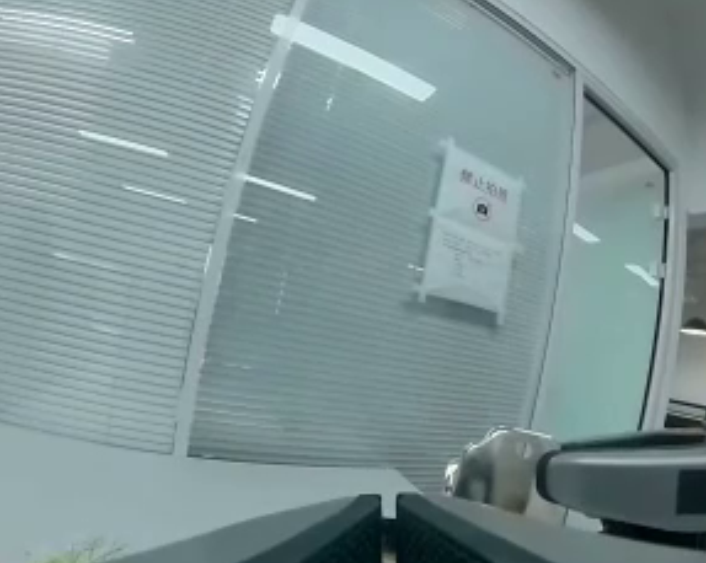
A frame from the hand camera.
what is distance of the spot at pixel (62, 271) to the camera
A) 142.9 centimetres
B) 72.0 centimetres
B
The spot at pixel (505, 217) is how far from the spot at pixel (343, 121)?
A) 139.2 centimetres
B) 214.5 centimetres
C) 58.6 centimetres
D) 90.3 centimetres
C
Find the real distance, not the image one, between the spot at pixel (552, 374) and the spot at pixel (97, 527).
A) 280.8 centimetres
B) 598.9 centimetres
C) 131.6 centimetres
C
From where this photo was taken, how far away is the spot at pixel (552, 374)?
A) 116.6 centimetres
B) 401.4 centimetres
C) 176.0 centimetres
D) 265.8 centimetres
A
